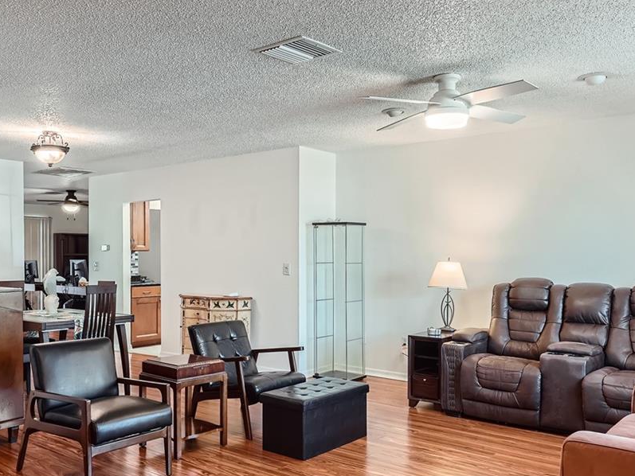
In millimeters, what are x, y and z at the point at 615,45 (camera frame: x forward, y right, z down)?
(3768, 1671, -1079)

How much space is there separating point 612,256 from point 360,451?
9.71 ft

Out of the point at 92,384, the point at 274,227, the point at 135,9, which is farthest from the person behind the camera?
the point at 274,227

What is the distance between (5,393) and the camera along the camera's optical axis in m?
4.34

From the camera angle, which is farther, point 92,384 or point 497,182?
point 497,182

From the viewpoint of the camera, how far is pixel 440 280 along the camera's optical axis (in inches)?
236

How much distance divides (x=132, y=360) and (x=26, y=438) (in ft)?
13.8

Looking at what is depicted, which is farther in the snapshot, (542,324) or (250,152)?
(250,152)

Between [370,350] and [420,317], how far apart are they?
0.75 metres

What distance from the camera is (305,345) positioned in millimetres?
6924

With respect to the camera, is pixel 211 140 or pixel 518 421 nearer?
pixel 518 421

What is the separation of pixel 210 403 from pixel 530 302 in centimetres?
303

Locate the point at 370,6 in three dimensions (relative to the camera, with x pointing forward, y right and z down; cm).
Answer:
(311, 25, -110)

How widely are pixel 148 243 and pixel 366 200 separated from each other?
4.17 metres

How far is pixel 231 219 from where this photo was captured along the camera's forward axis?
7483 millimetres

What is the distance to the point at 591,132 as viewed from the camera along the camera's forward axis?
5855mm

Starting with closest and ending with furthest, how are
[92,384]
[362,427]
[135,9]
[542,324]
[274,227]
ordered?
1. [135,9]
2. [92,384]
3. [362,427]
4. [542,324]
5. [274,227]

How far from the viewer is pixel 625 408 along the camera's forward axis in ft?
15.2

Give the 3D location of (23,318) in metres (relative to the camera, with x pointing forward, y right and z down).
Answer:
(4.66, -2.24, 0.62)

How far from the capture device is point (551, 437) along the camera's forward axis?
4881 millimetres

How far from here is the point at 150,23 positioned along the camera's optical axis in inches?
128

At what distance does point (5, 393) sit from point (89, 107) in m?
2.28

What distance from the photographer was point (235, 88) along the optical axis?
4537 millimetres
